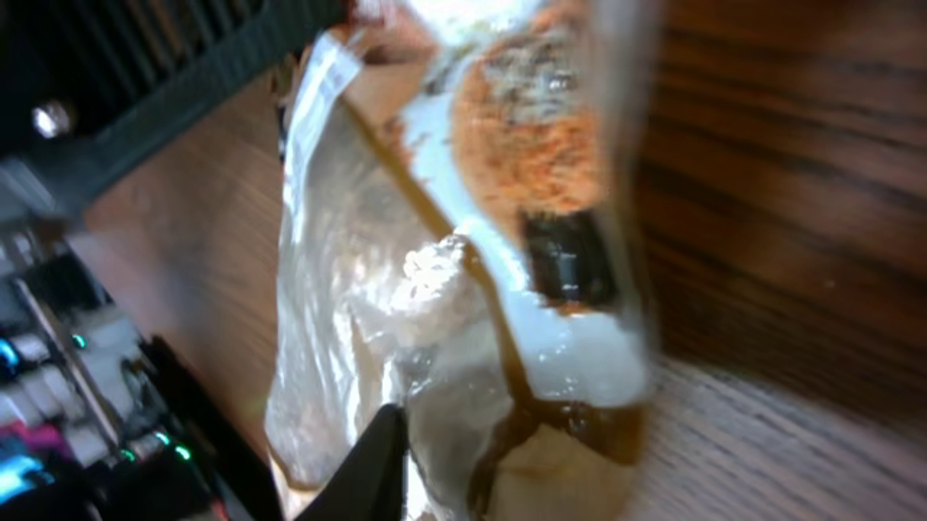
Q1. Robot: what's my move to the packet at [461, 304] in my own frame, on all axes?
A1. 0 millimetres right, 19 millimetres up and 18 millimetres forward.

